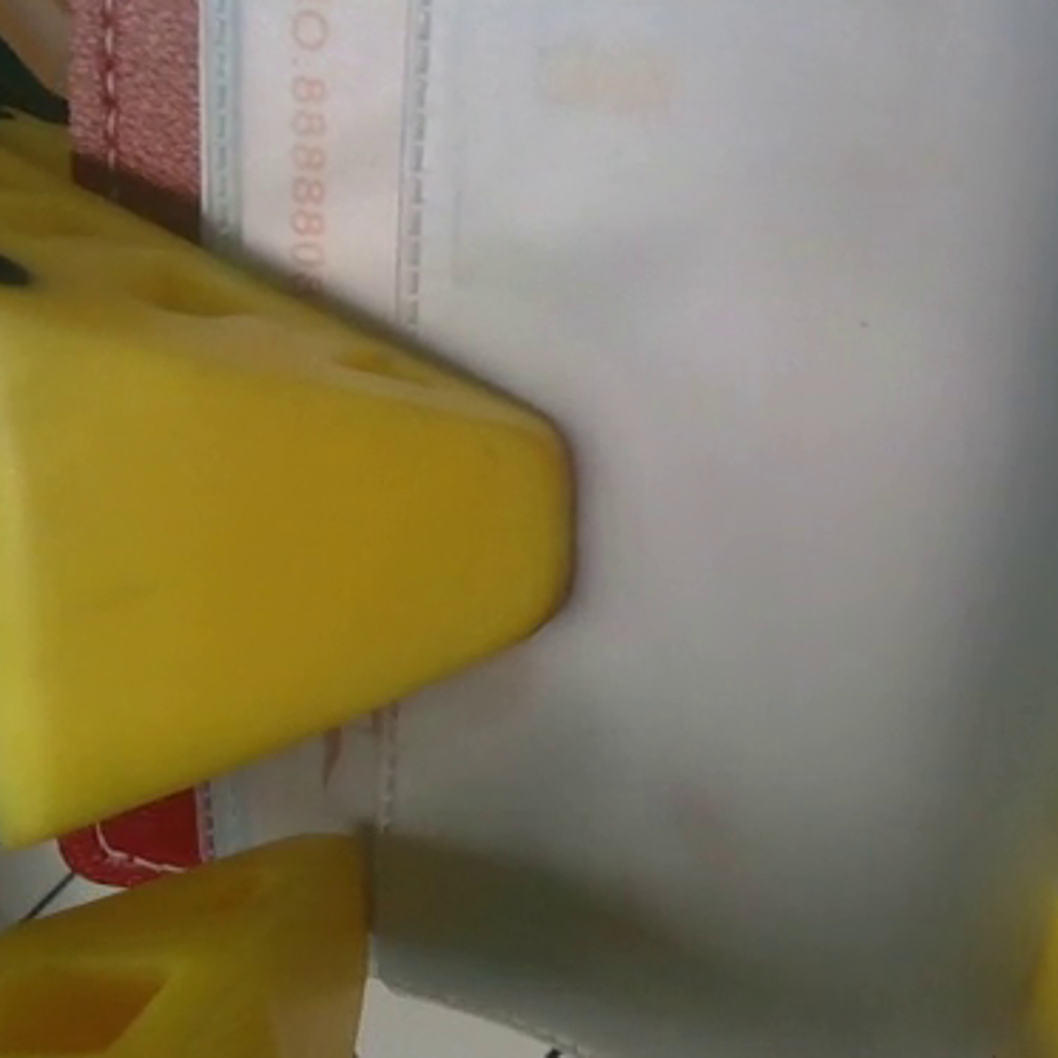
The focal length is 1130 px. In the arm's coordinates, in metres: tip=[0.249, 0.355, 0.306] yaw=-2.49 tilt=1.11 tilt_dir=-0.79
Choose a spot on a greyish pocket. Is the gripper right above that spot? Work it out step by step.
Greyish pocket: pixel (874, 496)
Spot straight below the gripper: (669, 890)
Gap right in the image ≈ 0.023 m
Gap up in the image ≈ 0.013 m
Image right, in the arm's axes = (cos(yaw), sin(yaw)) = (cos(-2.49), sin(-2.49)) = (-0.795, -0.606)
Image up, in the arm's axes = (-sin(yaw), cos(yaw)) = (0.606, -0.795)
Move = gap right × image right + gap up × image up = 0.023 × (-0.795, -0.606) + 0.013 × (0.606, -0.795) = (-0.010, -0.024) m
Target = tip + move = (0.249, 0.355) + (-0.010, -0.024) = (0.239, 0.331) m
Length of the move = √((-0.010)² + (-0.024)²) = 0.026 m
Lined up (within 0.02 m)? 0.026 ≥ 0.02, so no
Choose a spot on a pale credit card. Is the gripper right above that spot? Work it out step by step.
Pale credit card: pixel (675, 180)
Spot straight below the gripper: (669, 890)
Gap right in the image ≈ 0.013 m
Gap up in the image ≈ 0.029 m
Image right, in the arm's axes = (cos(yaw), sin(yaw)) = (cos(-2.49), sin(-2.49)) = (-0.795, -0.606)
Image up, in the arm's axes = (-sin(yaw), cos(yaw)) = (0.606, -0.795)
Move = gap right × image right + gap up × image up = 0.013 × (-0.795, -0.606) + 0.029 × (0.606, -0.795) = (0.007, -0.031) m
Target = tip + move = (0.249, 0.355) + (0.007, -0.031) = (0.256, 0.324) m
Length of the move = √(0.007² + (-0.031)²) = 0.032 m
Lined up (within 0.02 m)? 0.032 ≥ 0.02, so no
